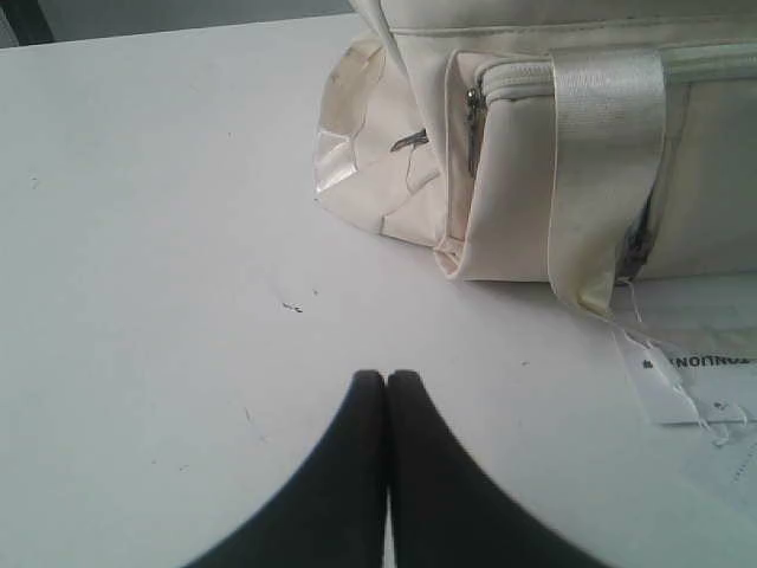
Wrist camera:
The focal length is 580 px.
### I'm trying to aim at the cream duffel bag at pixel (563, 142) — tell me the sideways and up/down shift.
0.066 m right / 0.036 m up

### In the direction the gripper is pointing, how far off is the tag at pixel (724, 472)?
0.087 m

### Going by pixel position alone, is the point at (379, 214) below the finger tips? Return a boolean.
False

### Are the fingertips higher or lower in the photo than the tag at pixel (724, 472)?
Higher

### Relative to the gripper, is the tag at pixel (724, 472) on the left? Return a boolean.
False

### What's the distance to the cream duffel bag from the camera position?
0.213 m

